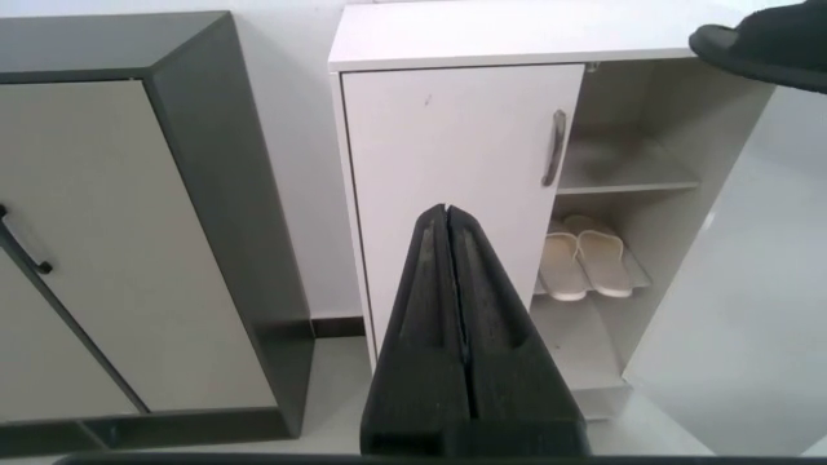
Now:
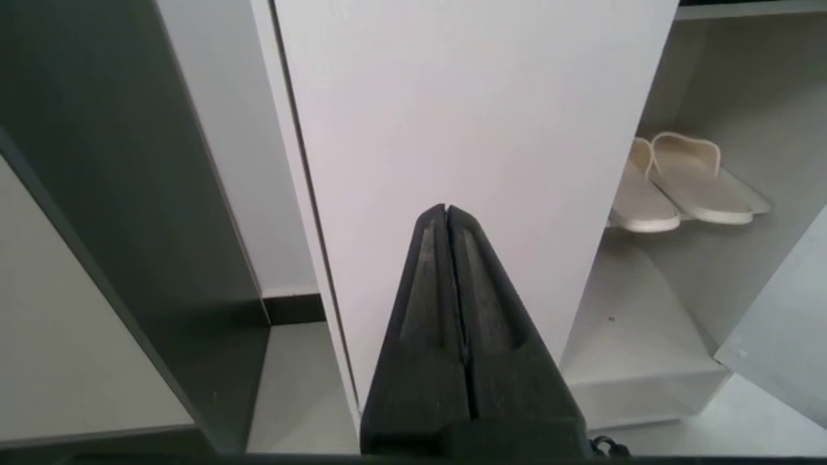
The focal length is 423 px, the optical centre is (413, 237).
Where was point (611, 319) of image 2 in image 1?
[557, 348]
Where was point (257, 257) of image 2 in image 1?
[310, 291]
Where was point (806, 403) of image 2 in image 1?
[671, 410]
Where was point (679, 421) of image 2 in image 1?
[607, 420]
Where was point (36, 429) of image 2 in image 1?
[182, 404]
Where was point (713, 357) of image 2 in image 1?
[622, 376]
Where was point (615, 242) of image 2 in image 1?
hidden
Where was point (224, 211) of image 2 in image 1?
[292, 262]
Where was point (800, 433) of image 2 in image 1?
[685, 436]
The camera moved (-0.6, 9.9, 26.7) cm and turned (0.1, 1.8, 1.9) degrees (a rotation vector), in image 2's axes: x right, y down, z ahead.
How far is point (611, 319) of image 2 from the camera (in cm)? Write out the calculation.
Same point in image 1: (557, 348)
Lens distortion: small
Without the rotation = (557, 348) rotated by (-0.1, -1.8, -1.9) degrees = (546, 343)
Disparity in x = 546 - 611 = -65 px
Pixels from centre = 546 - 413 = 133 px
Depth = (focal length * move right - pixels from centre * move ahead) / disparity = (423 * (-0.6) - 133 * 26.7) / (-65) = (-253.8 - 3551.1) / (-65) = -3804.9 / (-65) = 58.5 cm
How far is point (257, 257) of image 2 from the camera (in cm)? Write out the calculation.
Same point in image 1: (310, 291)
Lens distortion: small
Without the rotation = (310, 291) rotated by (-0.1, -1.8, -1.9) degrees = (298, 296)
Disparity in x = 298 - 257 = 41 px
Pixels from centre = 298 - 413 = -115 px
Depth = (focal length * move right - pixels from centre * move ahead) / disparity = (423 * (-0.6) - (-115) * 26.7) / 41 = (-253.8 - (-3070.5)) / 41 = 2816.7 / 41 = 68.7 cm
